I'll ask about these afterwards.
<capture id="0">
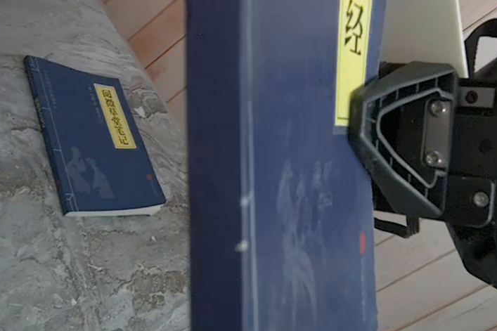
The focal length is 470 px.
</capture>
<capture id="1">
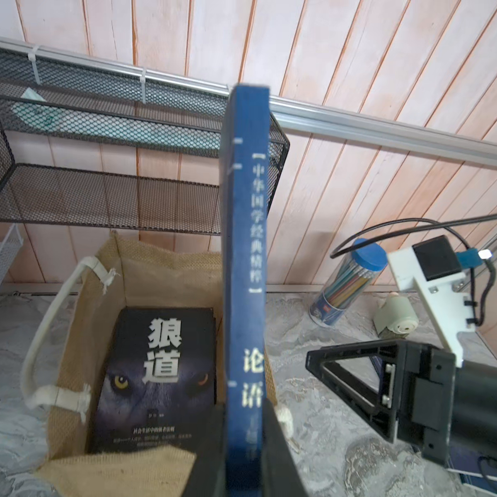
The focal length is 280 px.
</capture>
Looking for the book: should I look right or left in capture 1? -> left
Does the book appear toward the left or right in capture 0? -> left
